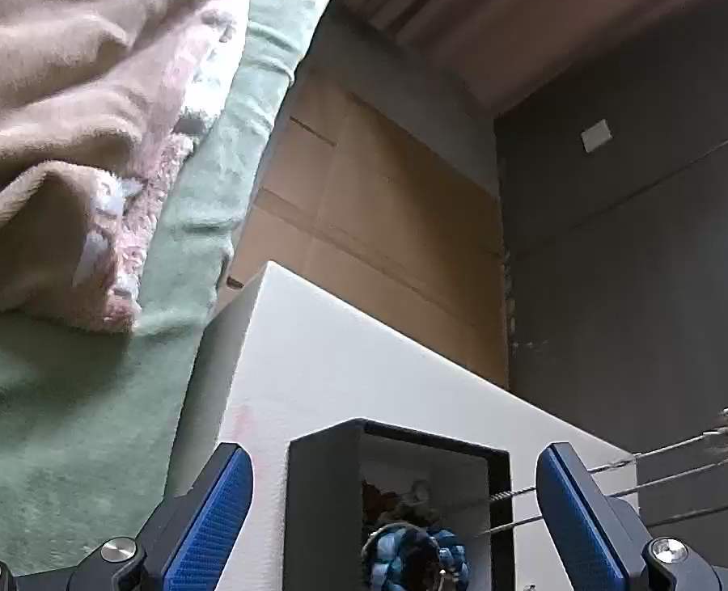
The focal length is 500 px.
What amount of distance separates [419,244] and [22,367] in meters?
0.987

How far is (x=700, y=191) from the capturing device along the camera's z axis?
2.871ft

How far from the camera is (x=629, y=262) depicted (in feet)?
3.173

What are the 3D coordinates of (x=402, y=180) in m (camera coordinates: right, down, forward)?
(0.090, -0.275, 1.171)

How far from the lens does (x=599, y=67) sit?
131.0 cm

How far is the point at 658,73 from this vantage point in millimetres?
1096

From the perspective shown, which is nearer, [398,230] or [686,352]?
[686,352]

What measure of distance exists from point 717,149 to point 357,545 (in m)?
1.130

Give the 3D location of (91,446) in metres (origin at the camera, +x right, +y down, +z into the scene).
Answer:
(-0.116, 0.062, 0.181)

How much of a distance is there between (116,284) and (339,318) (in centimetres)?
13.3

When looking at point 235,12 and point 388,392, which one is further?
point 235,12

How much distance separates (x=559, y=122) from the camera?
136.0 cm

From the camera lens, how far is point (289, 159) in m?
0.968

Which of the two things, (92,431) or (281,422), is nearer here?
(92,431)

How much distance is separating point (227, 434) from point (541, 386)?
0.931 metres

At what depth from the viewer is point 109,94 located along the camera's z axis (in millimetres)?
217

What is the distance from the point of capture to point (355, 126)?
1.150m

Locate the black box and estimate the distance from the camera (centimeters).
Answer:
[397, 546], 20.8 centimeters
